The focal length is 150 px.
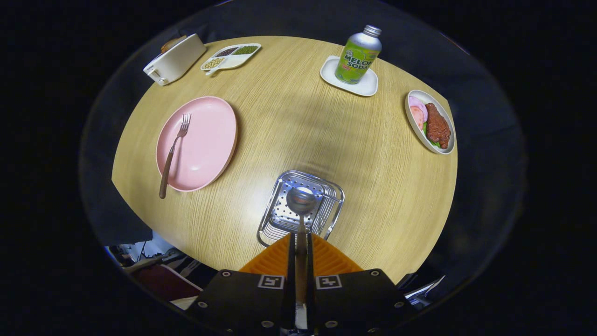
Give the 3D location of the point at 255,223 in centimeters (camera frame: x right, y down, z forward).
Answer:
(-8.1, 9.7, 24.0)

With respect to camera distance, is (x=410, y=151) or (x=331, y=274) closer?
(x=331, y=274)

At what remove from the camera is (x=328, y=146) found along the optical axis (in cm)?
26.0

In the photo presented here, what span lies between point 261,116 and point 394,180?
11.39 inches

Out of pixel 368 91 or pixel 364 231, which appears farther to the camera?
pixel 368 91

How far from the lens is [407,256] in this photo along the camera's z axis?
9.38 inches

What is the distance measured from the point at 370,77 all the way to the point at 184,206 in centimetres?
52.9

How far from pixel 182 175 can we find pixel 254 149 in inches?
6.48

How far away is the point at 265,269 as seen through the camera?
80 millimetres

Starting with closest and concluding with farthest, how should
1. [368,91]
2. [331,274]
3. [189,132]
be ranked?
[331,274]
[189,132]
[368,91]

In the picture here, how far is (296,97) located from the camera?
26.4 cm

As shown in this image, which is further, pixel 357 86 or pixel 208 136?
pixel 357 86

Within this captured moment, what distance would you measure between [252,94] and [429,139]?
409mm

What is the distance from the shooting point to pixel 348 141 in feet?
0.86

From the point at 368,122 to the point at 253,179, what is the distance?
25.0 centimetres

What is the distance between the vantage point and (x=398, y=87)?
279 mm

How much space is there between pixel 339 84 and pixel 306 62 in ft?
0.37

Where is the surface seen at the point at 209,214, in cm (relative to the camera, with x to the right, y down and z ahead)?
(-17.3, 8.5, 23.6)

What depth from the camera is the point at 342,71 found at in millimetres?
235

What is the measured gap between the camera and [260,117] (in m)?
0.26

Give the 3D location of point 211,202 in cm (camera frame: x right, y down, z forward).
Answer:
(-16.7, 6.0, 23.9)

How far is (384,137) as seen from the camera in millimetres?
267

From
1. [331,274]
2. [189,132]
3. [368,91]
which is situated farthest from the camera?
[368,91]
